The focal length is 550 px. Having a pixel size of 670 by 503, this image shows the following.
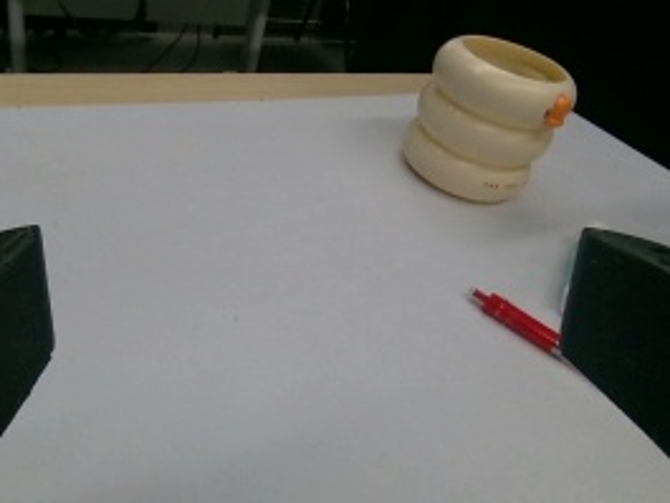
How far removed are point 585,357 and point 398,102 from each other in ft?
1.597

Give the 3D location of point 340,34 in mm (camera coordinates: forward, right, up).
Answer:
(2602, 18, 1031)

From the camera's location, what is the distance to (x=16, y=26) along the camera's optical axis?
4.592 feet

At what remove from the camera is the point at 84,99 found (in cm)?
43.0

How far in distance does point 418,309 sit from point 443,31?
1118mm

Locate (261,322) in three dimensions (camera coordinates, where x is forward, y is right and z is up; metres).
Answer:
(0.278, -0.038, -0.036)

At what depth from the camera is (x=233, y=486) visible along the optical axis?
0.685 feet

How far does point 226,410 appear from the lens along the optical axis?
0.763 ft

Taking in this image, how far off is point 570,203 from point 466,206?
0.357 feet

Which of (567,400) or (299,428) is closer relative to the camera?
(299,428)

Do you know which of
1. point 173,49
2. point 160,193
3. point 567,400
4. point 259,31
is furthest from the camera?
point 173,49

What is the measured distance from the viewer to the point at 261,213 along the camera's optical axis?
1.145ft

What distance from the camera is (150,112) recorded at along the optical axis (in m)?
0.408

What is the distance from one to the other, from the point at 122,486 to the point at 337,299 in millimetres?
150

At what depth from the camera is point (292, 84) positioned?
0.574m

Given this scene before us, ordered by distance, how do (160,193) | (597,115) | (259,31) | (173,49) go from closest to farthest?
1. (160,193)
2. (597,115)
3. (259,31)
4. (173,49)

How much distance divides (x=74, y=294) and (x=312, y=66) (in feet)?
7.356

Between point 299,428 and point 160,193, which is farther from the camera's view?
point 160,193

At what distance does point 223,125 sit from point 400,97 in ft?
0.717

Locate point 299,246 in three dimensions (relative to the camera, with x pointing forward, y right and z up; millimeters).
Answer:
(334, -22, 3)

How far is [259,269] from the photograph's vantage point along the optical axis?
0.308 m

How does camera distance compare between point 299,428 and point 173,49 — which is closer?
point 299,428

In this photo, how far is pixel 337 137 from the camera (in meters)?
0.458
